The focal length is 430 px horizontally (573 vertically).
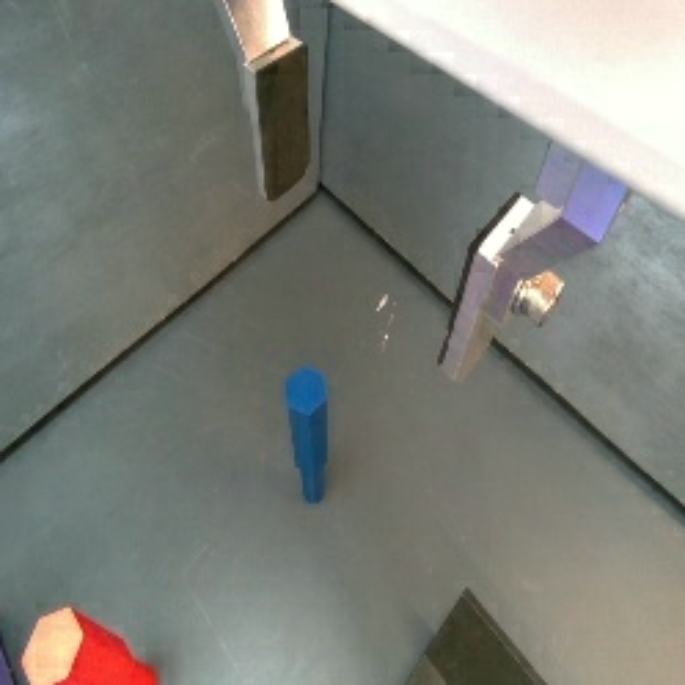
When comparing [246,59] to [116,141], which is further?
[116,141]

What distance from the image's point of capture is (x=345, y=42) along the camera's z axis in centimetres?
40.0

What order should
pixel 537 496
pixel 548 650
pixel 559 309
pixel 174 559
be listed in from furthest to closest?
1. pixel 559 309
2. pixel 537 496
3. pixel 174 559
4. pixel 548 650

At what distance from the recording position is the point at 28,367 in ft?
1.01

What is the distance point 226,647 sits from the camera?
256 millimetres

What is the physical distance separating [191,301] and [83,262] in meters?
0.09

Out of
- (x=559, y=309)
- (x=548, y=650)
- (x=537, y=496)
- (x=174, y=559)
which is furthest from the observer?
(x=559, y=309)

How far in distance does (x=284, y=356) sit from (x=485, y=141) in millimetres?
209

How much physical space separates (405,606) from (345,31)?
0.37 meters

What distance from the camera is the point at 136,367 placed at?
0.35 metres

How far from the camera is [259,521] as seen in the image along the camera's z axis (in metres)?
0.29

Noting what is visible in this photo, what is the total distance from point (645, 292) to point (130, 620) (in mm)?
379

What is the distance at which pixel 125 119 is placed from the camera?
1.106 ft

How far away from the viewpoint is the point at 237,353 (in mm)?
354

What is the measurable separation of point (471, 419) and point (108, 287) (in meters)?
0.29

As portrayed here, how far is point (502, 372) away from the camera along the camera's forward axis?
1.138 feet

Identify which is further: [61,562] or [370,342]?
[370,342]

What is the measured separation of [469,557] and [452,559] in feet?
0.04

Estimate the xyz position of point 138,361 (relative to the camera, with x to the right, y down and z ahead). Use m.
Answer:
(-0.166, 0.012, 0.348)

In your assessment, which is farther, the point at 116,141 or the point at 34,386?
the point at 116,141

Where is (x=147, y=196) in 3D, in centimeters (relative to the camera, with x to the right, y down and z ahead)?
(-16.0, -9.0, 34.8)

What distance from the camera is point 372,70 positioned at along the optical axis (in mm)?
390

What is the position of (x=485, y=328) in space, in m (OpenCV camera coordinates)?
(0.041, -0.003, 0.125)
